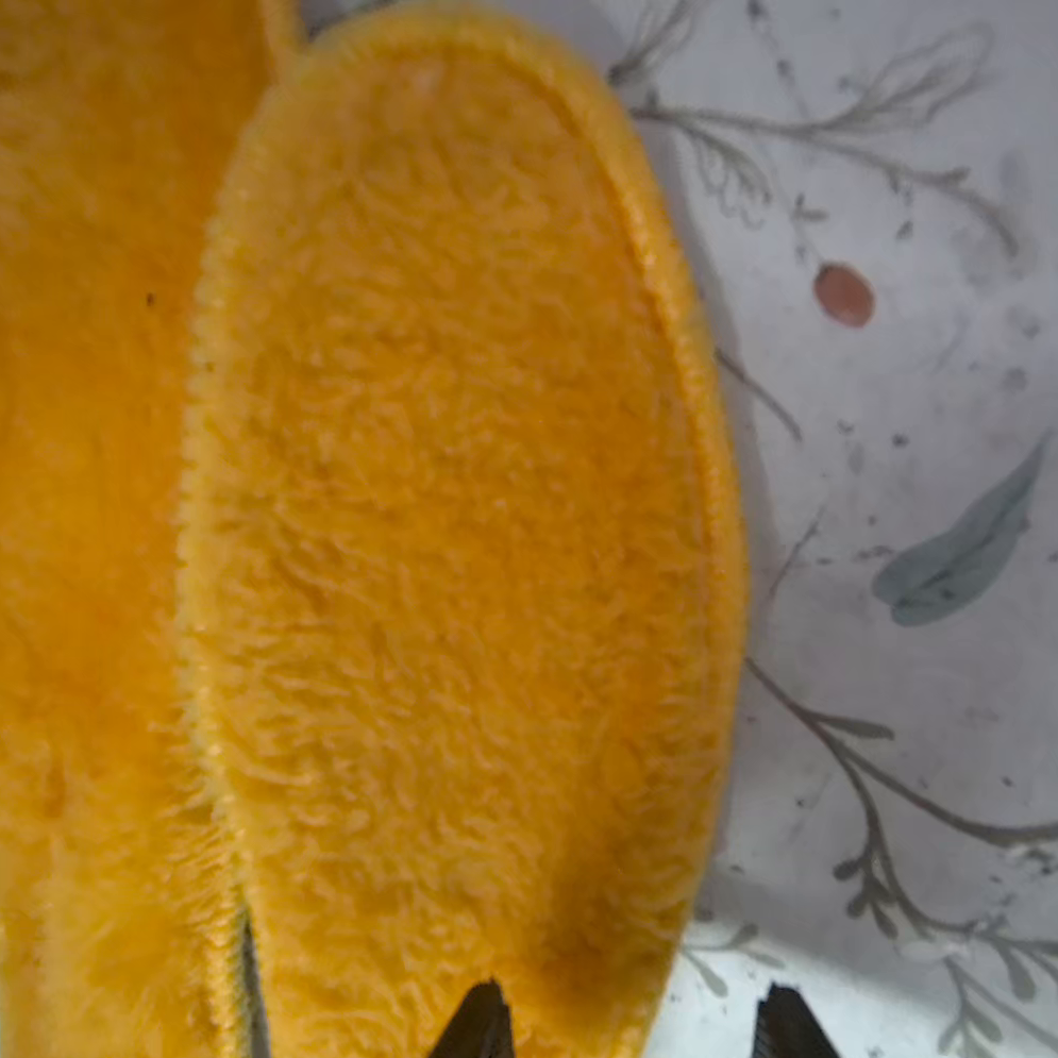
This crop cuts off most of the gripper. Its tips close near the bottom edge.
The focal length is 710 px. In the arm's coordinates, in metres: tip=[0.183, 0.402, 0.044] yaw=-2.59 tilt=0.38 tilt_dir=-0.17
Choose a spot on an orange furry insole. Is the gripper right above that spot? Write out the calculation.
Orange furry insole: pixel (467, 565)
Where the gripper would land: (656, 982)
Error right in the picture: about -0.026 m
Error up in the picture: about 0.057 m
Picture right, in the arm's axes = (cos(yaw), sin(yaw)) = (cos(-2.59), sin(-2.59)) = (-0.852, -0.524)
Picture up, in the arm's axes = (-sin(yaw), cos(yaw)) = (0.524, -0.852)
Move = error right * picture right + error up * picture up = -0.026 * (-0.852, -0.524) + 0.057 * (0.524, -0.852) = (0.052, -0.035) m
Goal = tip + move = (0.183, 0.402) + (0.052, -0.035) = (0.235, 0.367) m
Distance to move = sqrt(0.052^2 + (-0.035)^2) = 0.063 m
Lined up (within 0.02 m)? 0.063 >= 0.02, so no
